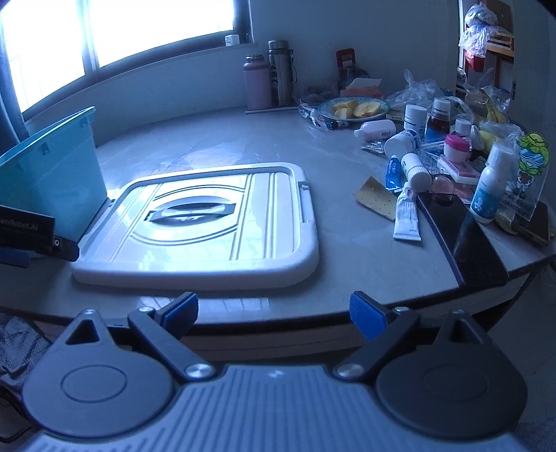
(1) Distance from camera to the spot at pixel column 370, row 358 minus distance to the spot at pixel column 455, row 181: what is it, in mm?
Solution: -265
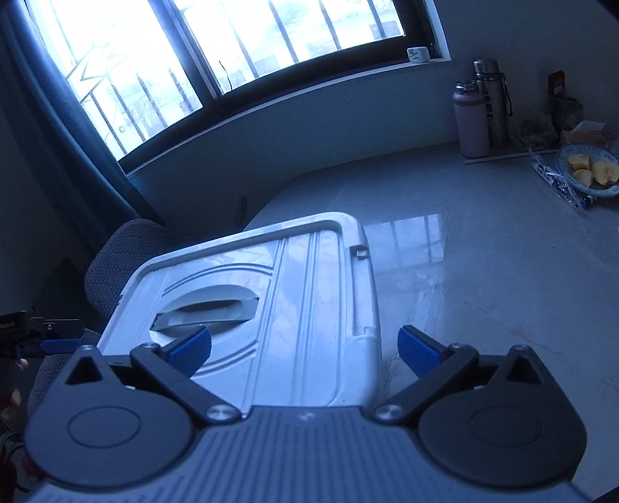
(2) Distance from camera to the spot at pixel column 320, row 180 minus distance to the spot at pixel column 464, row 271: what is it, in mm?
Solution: 404
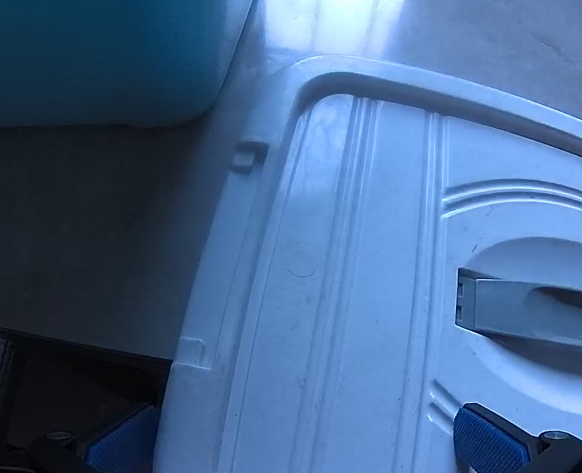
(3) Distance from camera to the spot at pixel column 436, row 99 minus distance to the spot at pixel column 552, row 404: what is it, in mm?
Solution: 58
